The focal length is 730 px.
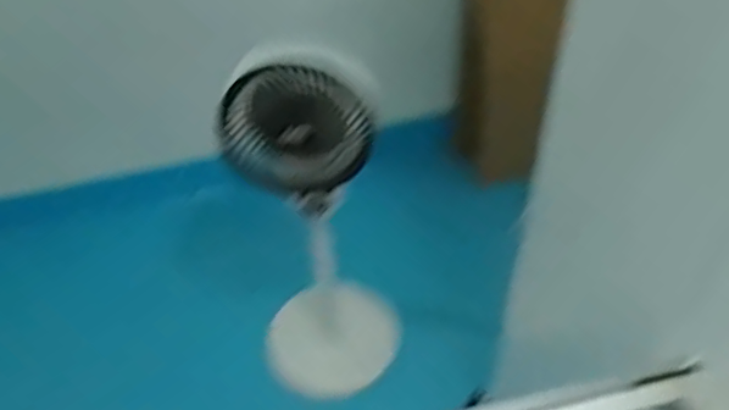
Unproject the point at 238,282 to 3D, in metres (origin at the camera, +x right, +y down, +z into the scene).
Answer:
(-0.188, 0.115, 1.082)

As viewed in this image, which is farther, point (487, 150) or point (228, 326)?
point (487, 150)

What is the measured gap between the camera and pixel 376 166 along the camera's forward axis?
1.72 meters

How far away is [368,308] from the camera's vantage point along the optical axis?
174.2 centimetres

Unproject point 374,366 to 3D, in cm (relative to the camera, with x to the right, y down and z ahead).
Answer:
(2.4, 37.1, 167.1)

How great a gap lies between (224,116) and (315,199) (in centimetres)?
24.3

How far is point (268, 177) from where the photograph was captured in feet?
3.82

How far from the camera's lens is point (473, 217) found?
6.216 ft

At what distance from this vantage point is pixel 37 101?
51.6 centimetres

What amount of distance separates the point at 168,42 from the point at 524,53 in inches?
50.69

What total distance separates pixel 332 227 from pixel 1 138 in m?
1.23

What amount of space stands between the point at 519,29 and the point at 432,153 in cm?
35.3

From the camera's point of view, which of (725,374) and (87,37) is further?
(725,374)

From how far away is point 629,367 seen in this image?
28.88 inches

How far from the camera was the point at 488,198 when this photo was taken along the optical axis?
1.89 meters

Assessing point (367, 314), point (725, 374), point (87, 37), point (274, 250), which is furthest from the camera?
point (367, 314)

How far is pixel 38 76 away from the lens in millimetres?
473

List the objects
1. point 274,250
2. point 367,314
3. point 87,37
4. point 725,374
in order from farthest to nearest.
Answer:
point 367,314 > point 274,250 > point 725,374 > point 87,37

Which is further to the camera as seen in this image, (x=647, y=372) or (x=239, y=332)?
(x=239, y=332)

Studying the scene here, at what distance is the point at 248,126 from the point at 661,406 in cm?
66.5

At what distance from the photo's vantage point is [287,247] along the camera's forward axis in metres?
1.08

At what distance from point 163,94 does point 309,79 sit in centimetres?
35.9

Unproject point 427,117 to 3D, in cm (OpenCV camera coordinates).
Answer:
(15.2, -21.2, 177.5)
